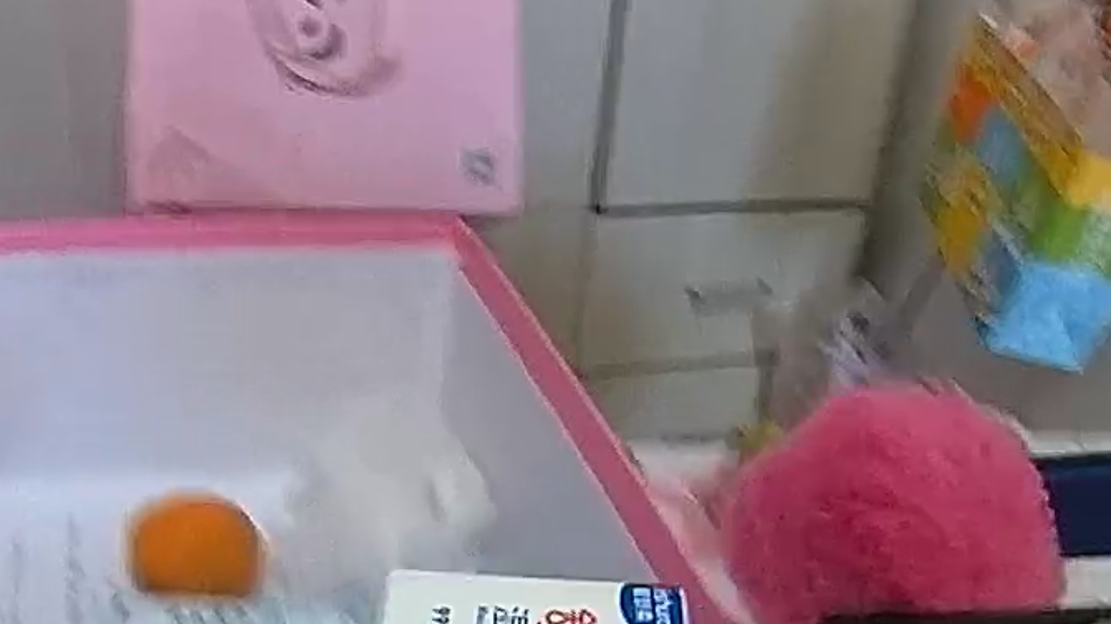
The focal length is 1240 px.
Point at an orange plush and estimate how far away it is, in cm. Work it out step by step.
Position in the image: (189, 542)
Opposite edges: (128, 545), (262, 545)
Size in pixels = 262 - 128 = 134 px
Actual size ≈ 4.6 cm
Distance = focal length · actual size / size in pixels = 1240 · 4.6 / 134 = 42.6 cm
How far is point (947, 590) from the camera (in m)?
0.17
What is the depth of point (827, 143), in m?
1.29
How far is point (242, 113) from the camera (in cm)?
92.4
